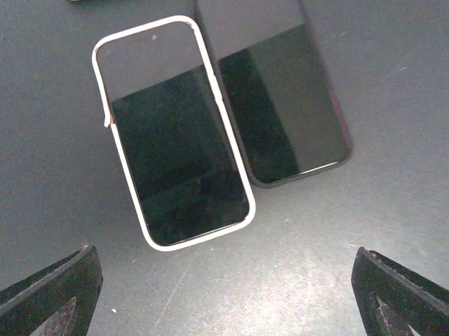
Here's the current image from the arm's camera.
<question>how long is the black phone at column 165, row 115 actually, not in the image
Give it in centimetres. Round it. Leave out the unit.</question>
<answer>15</answer>
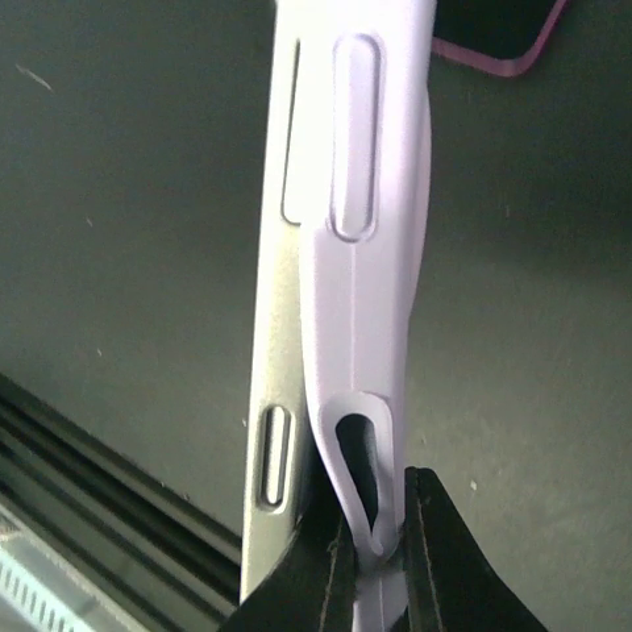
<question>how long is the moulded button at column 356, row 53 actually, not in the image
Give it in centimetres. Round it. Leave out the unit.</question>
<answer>2</answer>
